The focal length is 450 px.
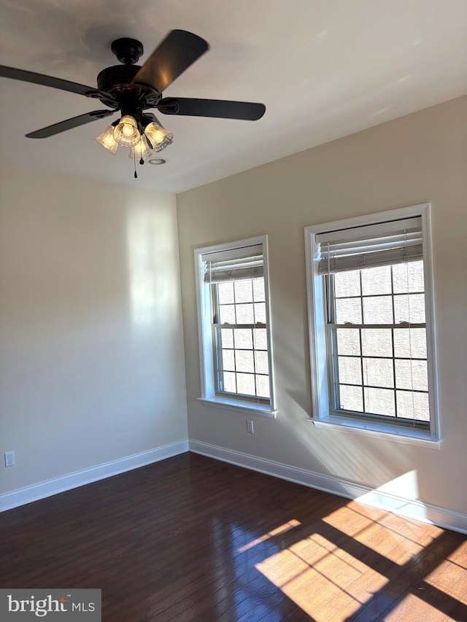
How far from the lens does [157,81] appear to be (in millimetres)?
1755

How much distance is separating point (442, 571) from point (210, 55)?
117 inches

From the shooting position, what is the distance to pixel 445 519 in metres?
2.89

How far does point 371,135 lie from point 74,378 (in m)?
3.12

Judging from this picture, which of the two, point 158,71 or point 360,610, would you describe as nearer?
point 158,71

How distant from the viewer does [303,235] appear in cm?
363

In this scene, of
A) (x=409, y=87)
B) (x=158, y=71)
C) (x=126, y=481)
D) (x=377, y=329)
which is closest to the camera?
(x=158, y=71)

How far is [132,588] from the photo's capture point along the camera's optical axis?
2.46m

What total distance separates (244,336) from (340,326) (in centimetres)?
113

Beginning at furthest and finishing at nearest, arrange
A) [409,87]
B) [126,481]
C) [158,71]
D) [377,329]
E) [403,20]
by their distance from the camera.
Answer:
[126,481], [377,329], [409,87], [403,20], [158,71]

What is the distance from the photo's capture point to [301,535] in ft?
9.52

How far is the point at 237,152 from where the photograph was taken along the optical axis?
358 centimetres

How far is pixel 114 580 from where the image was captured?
2531 mm

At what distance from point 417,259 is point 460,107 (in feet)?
3.17

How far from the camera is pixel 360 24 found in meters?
2.01

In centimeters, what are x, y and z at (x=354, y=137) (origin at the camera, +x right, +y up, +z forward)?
(89, 128, 328)

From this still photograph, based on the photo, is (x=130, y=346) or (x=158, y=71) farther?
(x=130, y=346)

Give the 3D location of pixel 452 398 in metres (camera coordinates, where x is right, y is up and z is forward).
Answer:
(1.40, -0.56, 2.86)

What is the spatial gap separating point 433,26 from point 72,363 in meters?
3.50

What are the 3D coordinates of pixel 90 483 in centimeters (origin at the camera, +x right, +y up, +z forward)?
(-128, -155, 399)

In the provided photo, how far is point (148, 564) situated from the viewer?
2689 millimetres

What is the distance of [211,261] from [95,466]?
2231 mm

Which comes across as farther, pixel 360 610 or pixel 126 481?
pixel 126 481
